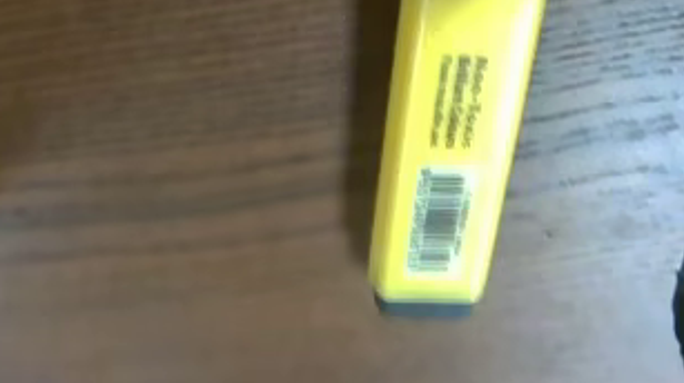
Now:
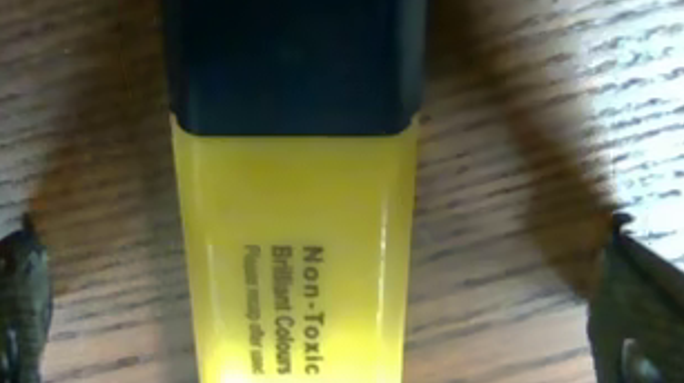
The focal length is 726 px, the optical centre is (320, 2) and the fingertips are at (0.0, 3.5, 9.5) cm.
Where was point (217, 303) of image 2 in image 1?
[415, 97]
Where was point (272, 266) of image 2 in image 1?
[457, 71]
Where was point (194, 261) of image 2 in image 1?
[405, 67]
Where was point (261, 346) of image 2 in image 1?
[439, 127]
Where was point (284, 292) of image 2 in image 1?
[460, 90]
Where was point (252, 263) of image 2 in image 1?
[445, 68]
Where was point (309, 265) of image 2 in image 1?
[478, 72]
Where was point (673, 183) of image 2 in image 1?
[668, 64]
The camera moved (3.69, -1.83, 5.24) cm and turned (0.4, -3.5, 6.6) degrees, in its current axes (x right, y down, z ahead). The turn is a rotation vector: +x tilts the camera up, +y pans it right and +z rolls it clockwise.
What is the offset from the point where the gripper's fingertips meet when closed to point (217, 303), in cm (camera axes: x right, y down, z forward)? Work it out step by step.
Same point in image 1: (415, 97)
Lens distortion: small
Corrected for the turn = (415, 97) rotated by (-0.4, 3.5, -6.6) degrees = (471, 89)
Disparity in x = 471 − 217 = 254 px
Pixels from centre = 471 − 320 = 151 px
Depth = (focal length × move right − pixels from centre × move ahead) ÷ disparity = (726 × 3.69 − 151 × 5.24) ÷ 254 = (2678.94 − 791.24) ÷ 254 = 1887.7 ÷ 254 = 7.4 cm
Right of the camera = (x − centre x) × depth ÷ focal length = (217 − 320) × 7.4 ÷ 726 = -1.0 cm
Down from the camera = (y − centre y) × depth ÷ focal length = (303 − 2) × 7.4 ÷ 726 = 3.1 cm
From the fingertips = (right, down, depth) − fingertips = (-1.0, 3.1, 7.4) − (0.0, 3.5, 9.5) = (-1.0, -0.4, -2.1) cm
If I closed now, would that point be between the fingertips? maybe
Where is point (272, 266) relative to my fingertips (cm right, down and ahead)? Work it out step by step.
Same point in image 1: (457, 71)
Lens distortion: small
Corrected for the turn = (457, 71) rotated by (-0.4, 3.5, -6.6) degrees = (511, 58)
Disparity in x = 511 − 272 = 239 px
Pixels from centre = 511 − 320 = 191 px
Depth = (focal length × move right − pixels from centre × move ahead) ÷ disparity = (726 × 3.69 − 191 × 5.24) ÷ 239 = (2678.94 − 1000.84) ÷ 239 = 1678.1 ÷ 239 = 7.0 cm
Right of the camera = (x − centre x) × depth ÷ focal length = (272 − 320) × 7.0 ÷ 726 = -0.5 cm
Down from the camera = (y − centre y) × depth ÷ focal length = (266 − 2) × 7.0 ÷ 726 = 2.5 cm
From the fingertips = (right, down, depth) − fingertips = (-0.5, 2.5, 7.0) − (0.0, 3.5, 9.5) = (-0.5, -1.0, -2.5) cm
If I closed now, would that point be between the fingertips? no
